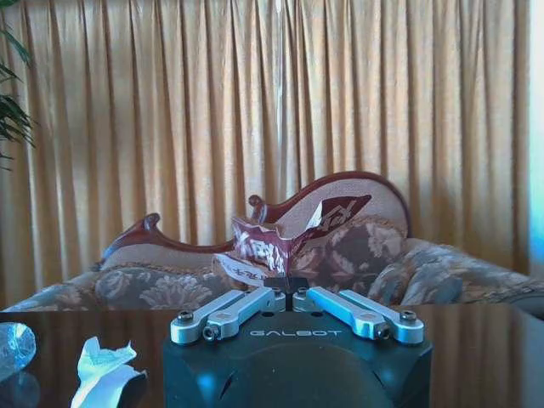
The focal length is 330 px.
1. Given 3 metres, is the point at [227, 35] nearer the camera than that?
yes
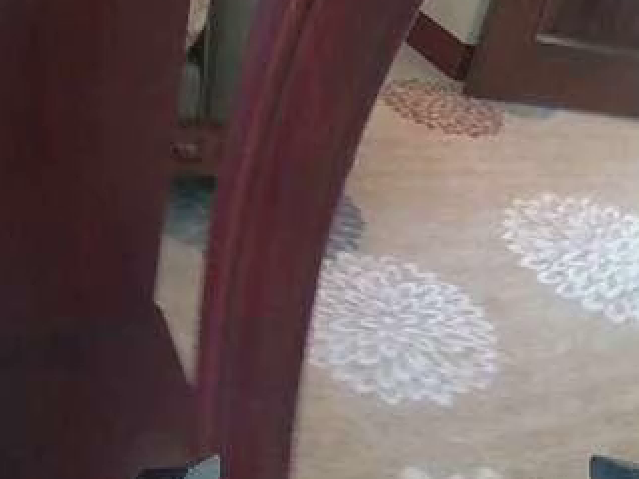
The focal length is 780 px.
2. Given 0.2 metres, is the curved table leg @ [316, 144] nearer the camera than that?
no
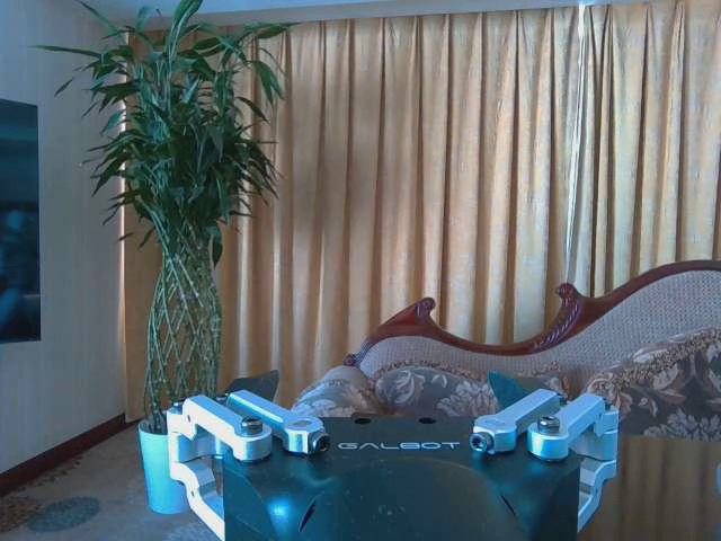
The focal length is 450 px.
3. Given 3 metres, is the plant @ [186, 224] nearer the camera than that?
yes
